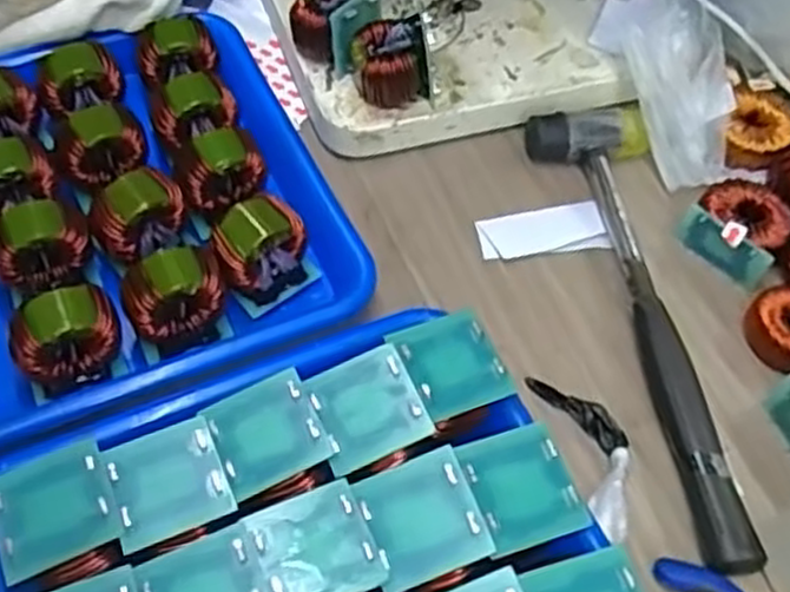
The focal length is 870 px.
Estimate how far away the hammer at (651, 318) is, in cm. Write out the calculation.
Opposite edges: (570, 113), (715, 570)
True size across the line of sight ~ 25.1 cm
Size in the image = sqrt((715 - 570)**2 + (570 - 113)**2) = 479 px
Distance = focal length * true size / size in the image = 870 * 25.1 / 479 = 45.6 cm
